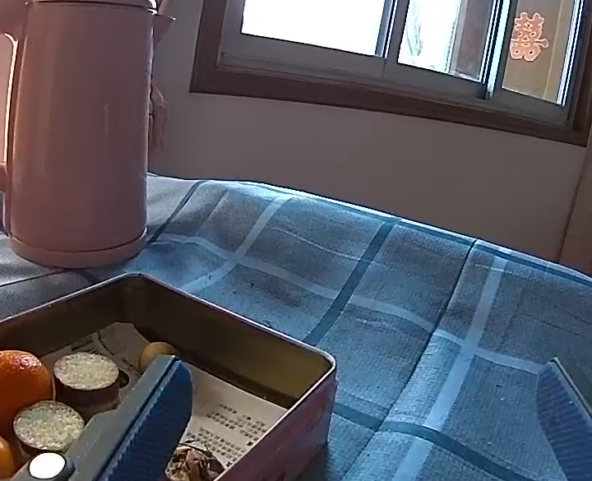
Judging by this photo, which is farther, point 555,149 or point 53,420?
point 555,149

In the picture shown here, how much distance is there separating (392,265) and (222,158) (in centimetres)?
91.3

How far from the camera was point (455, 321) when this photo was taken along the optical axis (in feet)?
1.177

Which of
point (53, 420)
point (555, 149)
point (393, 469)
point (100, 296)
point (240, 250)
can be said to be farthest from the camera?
point (555, 149)

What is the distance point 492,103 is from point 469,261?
1555 mm

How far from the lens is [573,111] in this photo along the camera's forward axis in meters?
1.977

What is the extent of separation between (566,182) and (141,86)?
2157 mm

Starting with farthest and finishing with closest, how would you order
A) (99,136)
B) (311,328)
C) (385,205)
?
(385,205), (99,136), (311,328)

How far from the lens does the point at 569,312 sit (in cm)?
34.5

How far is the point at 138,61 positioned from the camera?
0.392 meters

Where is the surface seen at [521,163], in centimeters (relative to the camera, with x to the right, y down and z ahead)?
(89.4, -30.8, 185.2)

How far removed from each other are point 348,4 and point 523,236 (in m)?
1.260

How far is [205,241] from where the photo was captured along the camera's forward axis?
1.484 feet

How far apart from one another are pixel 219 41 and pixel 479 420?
1.078 m

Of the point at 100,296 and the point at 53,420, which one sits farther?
the point at 100,296

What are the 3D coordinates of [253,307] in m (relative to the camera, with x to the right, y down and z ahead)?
(-0.032, 0.051, 0.380)

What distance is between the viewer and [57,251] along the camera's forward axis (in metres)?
0.393

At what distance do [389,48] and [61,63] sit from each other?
4.124ft

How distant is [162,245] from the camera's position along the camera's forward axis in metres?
0.457

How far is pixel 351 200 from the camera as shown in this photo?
1.496 meters

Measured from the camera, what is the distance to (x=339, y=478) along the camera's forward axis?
227mm

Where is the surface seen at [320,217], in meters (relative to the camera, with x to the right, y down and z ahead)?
(0.022, -0.021, 0.455)
